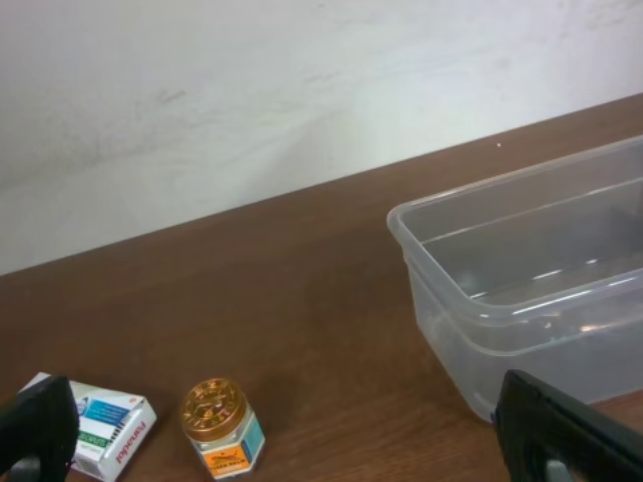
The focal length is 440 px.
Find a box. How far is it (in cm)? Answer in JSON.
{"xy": [115, 413], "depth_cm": 30.2}
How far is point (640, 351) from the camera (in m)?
0.238
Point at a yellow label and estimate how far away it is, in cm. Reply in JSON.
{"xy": [228, 461], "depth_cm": 26.2}
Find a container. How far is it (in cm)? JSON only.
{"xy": [561, 273], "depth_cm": 35.5}
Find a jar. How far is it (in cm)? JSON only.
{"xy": [223, 429], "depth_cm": 25.0}
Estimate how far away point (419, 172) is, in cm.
59.5
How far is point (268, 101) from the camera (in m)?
0.573
